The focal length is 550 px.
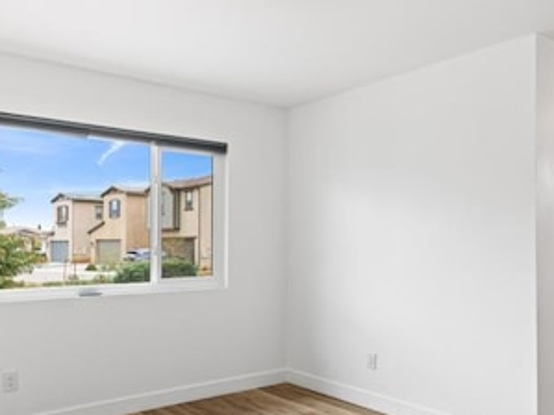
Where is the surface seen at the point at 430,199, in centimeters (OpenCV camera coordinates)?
(102, -5, 378)

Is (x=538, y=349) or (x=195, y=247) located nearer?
(x=538, y=349)

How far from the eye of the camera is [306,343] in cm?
464

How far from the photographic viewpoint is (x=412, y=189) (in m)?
3.90

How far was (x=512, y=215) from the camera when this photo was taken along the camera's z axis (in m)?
3.33

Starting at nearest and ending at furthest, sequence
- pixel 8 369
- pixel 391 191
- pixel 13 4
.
pixel 13 4 → pixel 8 369 → pixel 391 191

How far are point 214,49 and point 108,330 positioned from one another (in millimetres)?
2027

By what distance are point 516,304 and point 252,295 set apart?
6.89 feet

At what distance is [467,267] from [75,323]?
2.60m

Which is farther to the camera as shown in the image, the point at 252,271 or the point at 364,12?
the point at 252,271

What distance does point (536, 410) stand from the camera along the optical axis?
10.4ft

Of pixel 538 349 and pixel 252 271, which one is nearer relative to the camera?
pixel 538 349

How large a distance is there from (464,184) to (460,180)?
37 millimetres

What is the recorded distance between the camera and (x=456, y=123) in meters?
3.65

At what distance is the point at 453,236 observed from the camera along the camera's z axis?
363 cm

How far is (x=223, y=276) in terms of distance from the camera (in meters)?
4.52

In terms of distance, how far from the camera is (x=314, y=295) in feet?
15.1

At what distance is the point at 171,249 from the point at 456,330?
2189mm

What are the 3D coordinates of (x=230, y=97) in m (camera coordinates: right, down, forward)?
(-0.39, -0.88, 4.54)

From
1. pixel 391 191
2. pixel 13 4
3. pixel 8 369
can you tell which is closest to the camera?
pixel 13 4

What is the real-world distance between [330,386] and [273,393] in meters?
0.47

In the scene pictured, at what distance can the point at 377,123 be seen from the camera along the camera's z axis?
419 cm

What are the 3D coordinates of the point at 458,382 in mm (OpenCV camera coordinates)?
(1156, 1129, 3528)
